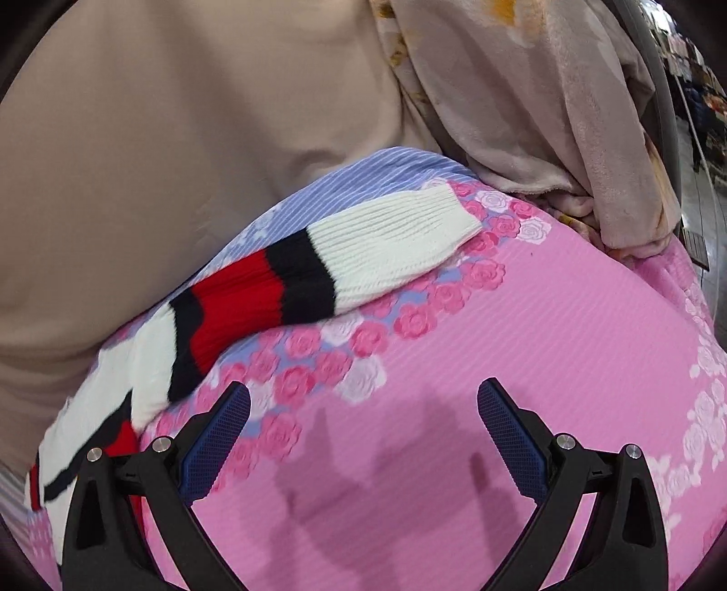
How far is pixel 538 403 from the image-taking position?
105 mm

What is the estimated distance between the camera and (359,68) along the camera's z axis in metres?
0.286

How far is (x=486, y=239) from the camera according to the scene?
0.573ft

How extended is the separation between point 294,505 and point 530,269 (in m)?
0.186

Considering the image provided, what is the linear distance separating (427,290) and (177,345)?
20.2 cm

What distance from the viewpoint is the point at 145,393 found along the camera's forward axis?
0.181 meters

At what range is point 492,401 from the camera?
0.095 m

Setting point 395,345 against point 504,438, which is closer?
point 504,438

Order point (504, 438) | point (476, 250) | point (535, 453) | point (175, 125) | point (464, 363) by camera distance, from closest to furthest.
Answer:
point (535, 453), point (504, 438), point (464, 363), point (476, 250), point (175, 125)

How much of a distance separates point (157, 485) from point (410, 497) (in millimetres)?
101

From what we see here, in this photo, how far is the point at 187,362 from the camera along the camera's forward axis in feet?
0.610

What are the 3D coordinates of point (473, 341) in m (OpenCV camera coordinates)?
(0.058, 0.018, 0.141)

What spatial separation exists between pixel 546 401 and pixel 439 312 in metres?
0.079

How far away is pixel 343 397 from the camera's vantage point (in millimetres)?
146

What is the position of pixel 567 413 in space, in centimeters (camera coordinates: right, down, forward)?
(9.1, 4.7, 9.5)

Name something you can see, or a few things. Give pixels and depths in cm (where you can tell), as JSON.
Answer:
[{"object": "pale floral blanket", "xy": [567, 150]}, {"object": "bare pink sheet", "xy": [522, 341], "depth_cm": 12.8}]

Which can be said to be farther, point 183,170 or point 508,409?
point 183,170

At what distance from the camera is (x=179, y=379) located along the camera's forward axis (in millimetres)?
180
